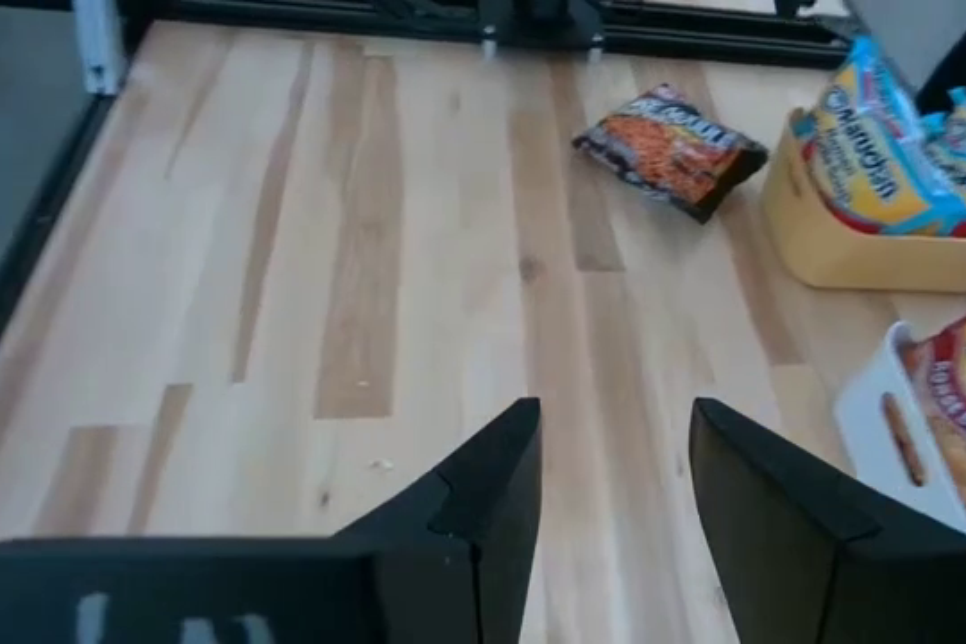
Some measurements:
If you sort the red-orange Maruchan packet located at (669, 151) and the yellow-and-blue noodle packet located at (888, 194) by negative x ascending, which is at index 0, the red-orange Maruchan packet located at (669, 151) or the yellow-and-blue noodle packet located at (888, 194)?
=> the yellow-and-blue noodle packet
Turning the photo upside down by flipping it top to bottom, on which side would the red-orange Maruchan packet located at (669, 151) appear, left or right?
=> right
